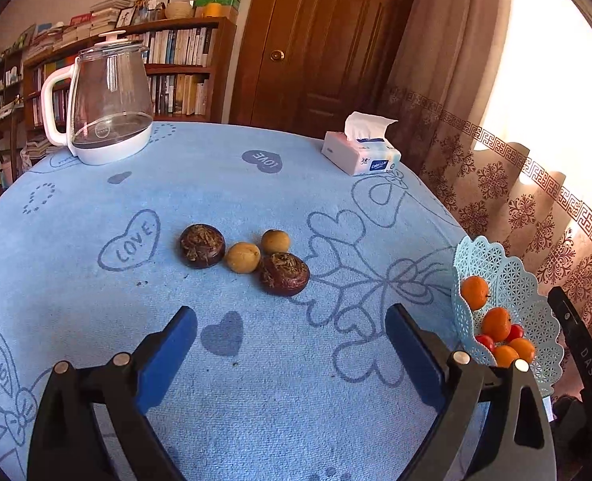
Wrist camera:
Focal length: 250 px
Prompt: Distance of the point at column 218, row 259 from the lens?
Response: Roughly 19.7 centimetres.

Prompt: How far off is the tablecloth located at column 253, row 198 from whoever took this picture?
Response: Close to 28.1 centimetres.

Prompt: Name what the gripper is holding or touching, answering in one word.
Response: Nothing

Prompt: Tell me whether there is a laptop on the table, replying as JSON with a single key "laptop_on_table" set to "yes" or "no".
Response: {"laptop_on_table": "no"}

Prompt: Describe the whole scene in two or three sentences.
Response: A table covered with a blue cloth patterned with hearts and flowers holds a glass kettle, a tissue box, a few round brown and tan items, and a light blue basket of orange and red fruit or vegetables. Two black gripper fingers with blue pads reach in from the bottom of the view. Behind the table are bookshelves, a wooden door and a patterned curtain.

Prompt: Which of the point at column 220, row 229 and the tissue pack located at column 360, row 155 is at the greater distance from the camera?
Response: The tissue pack located at column 360, row 155 lies farther out.

